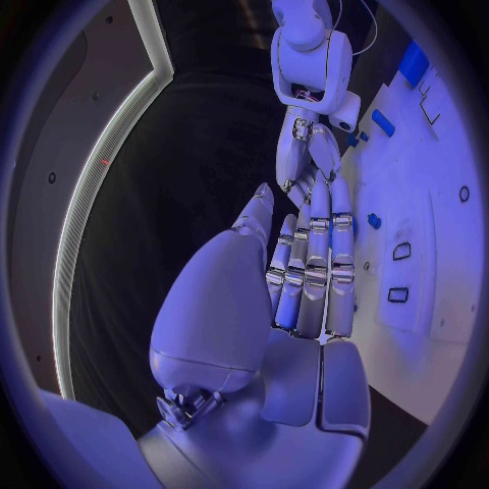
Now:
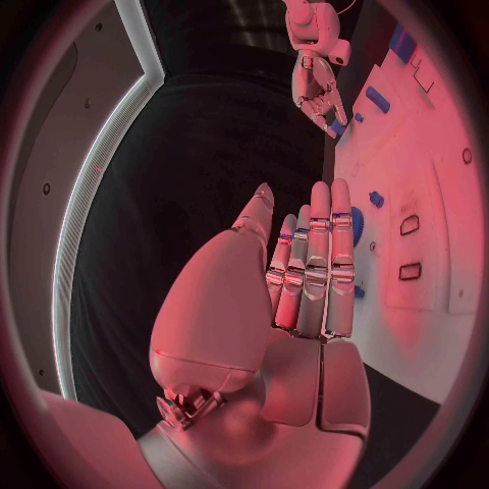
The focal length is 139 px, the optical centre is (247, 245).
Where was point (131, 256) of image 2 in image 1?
[134, 251]
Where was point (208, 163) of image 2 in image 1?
[213, 164]
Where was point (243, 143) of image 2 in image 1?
[249, 145]
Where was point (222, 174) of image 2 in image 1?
[226, 176]
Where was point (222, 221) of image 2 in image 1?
[225, 223]
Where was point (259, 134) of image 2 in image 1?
[264, 138]
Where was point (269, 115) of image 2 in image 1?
[275, 119]
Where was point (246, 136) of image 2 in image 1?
[251, 138]
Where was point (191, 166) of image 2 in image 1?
[195, 166]
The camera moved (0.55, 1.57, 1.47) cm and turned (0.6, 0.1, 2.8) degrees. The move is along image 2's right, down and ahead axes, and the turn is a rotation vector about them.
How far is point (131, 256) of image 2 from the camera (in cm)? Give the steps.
Same point in image 1: (134, 251)
Lens distortion: too large to triangulate
Estimated depth: about 61.2 cm
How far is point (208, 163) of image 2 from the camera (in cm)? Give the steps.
Same point in image 1: (213, 164)
Lens distortion: too large to triangulate
Estimated depth: about 64.8 cm
